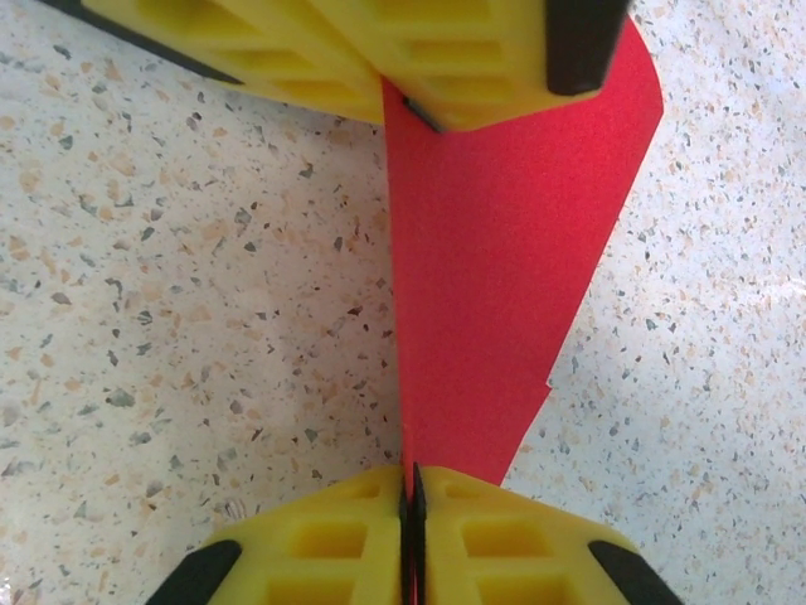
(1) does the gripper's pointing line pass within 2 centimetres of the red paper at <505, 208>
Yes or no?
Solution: No
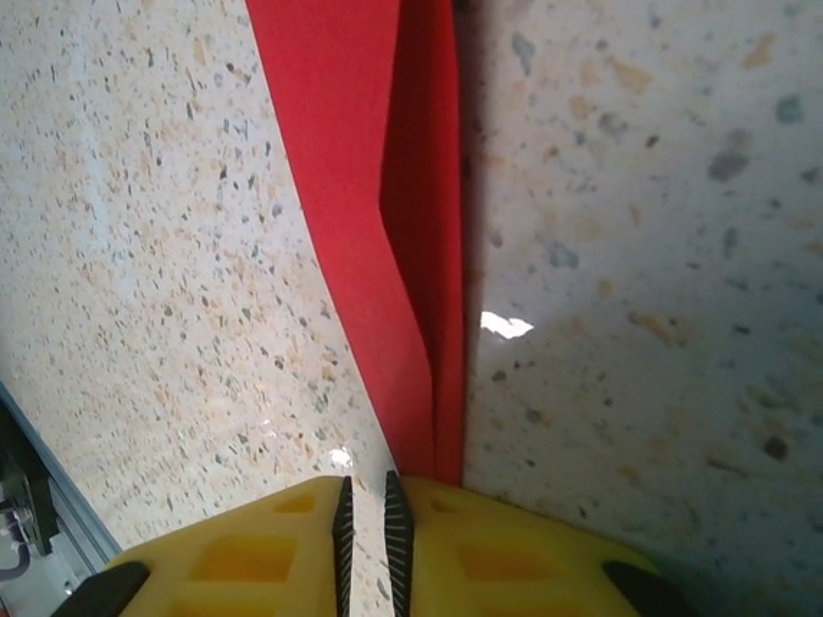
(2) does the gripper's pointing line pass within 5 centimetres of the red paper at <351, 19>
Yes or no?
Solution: No
